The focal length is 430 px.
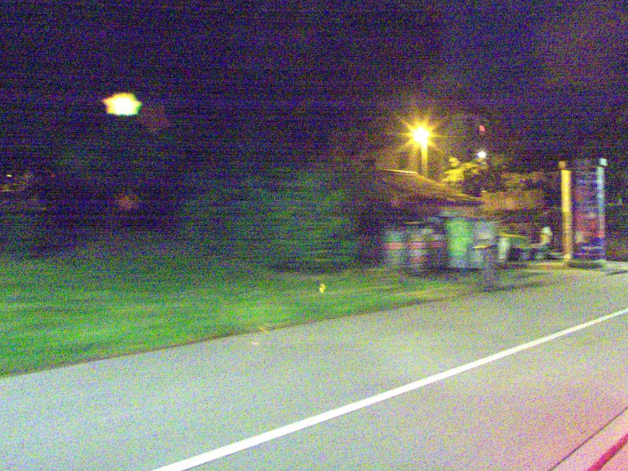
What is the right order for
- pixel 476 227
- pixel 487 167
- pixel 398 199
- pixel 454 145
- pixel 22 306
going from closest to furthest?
pixel 22 306, pixel 476 227, pixel 398 199, pixel 487 167, pixel 454 145

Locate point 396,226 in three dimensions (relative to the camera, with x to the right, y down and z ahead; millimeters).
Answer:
(2721, -275, 14011)

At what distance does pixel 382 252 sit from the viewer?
44.7 ft

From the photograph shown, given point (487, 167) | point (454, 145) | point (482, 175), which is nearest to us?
point (487, 167)

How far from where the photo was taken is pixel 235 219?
41.4 feet

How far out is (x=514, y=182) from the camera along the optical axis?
986 inches

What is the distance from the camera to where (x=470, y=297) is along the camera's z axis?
912cm

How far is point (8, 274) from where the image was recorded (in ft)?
33.8

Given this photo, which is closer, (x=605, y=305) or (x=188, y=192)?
(x=605, y=305)

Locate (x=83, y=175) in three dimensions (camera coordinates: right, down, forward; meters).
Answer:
(-6.06, -1.52, 11.78)

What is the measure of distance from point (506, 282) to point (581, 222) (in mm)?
7098

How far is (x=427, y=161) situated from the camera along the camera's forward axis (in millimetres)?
36000

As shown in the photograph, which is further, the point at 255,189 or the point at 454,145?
the point at 454,145

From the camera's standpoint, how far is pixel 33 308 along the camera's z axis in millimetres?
7605

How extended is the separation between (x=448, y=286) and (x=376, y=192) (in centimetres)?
486

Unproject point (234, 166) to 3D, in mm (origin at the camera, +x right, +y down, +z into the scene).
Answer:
(-2351, -1955, 12993)

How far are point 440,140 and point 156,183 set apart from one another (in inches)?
1073

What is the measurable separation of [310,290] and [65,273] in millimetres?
5898

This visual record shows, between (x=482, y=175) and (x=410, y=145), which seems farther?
(x=410, y=145)

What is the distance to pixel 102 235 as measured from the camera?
1570 cm

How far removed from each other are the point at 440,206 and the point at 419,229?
4244mm

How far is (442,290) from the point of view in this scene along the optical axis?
9690mm

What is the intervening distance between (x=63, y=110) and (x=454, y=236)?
496 inches
